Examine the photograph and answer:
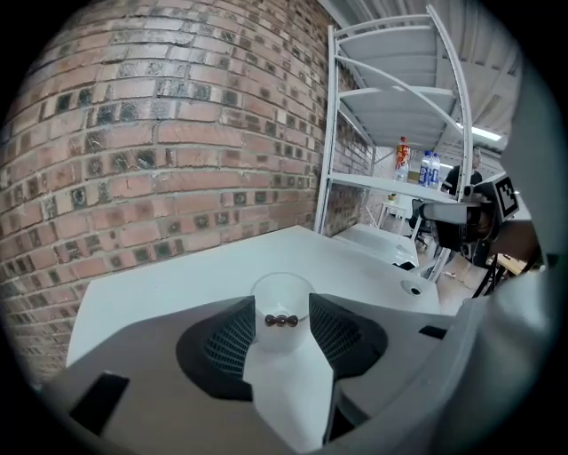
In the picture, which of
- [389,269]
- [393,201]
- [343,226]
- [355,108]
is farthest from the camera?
[393,201]

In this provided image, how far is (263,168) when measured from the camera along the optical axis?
442mm

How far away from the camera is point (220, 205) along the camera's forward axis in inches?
15.03

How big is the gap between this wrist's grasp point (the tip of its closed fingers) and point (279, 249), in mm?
331

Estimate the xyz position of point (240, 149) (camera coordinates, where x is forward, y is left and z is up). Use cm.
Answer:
(36.6, 13.5, 23.2)

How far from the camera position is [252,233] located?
0.497m

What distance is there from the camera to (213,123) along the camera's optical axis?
28.8 cm

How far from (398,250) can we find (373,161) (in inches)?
36.41

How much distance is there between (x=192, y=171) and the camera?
297 millimetres

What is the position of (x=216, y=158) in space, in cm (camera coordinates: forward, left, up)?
(33.0, 18.9, 18.9)

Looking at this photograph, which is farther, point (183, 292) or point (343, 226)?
point (343, 226)

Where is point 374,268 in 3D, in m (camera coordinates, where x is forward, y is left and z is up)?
(0.357, -0.279, -0.133)

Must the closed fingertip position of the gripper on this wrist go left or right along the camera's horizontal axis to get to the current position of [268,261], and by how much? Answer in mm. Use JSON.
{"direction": "left", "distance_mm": 53}

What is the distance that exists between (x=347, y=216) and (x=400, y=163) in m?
0.721

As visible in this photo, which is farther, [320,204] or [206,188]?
[320,204]

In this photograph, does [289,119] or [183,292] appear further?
[289,119]

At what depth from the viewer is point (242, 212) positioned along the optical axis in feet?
1.451

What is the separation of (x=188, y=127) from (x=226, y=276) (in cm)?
38.7

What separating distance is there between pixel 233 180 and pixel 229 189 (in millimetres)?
31

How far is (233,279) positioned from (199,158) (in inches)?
12.67

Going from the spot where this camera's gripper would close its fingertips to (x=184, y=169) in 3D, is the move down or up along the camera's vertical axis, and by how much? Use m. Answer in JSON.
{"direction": "up", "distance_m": 0.198}

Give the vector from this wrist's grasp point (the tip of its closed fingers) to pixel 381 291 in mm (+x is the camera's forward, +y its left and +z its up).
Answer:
(162, -233, -109)

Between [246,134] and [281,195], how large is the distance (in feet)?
0.866

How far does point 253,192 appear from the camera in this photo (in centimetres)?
44.6

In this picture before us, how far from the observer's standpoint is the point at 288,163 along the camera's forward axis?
51.2 cm

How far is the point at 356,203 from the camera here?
1.241 meters

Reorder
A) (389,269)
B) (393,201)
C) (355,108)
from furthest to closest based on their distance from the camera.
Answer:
(393,201)
(355,108)
(389,269)
